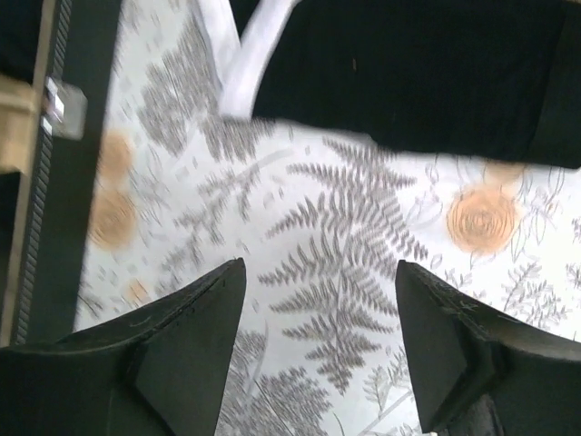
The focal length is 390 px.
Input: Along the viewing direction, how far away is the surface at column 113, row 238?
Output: The camera is 10.6 inches from the surface at column 113, row 238.
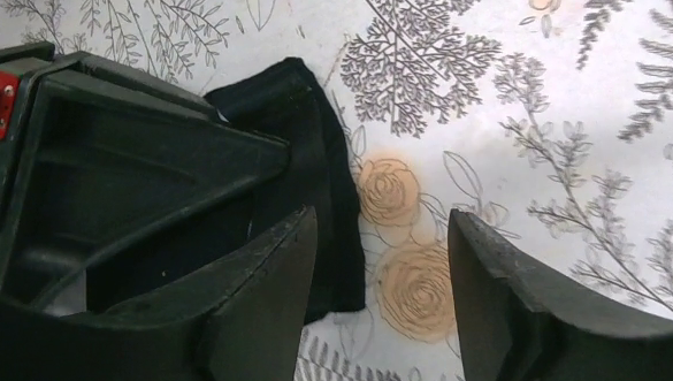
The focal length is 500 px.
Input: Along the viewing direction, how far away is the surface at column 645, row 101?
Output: The camera is 6.1 inches from the surface at column 645, row 101.
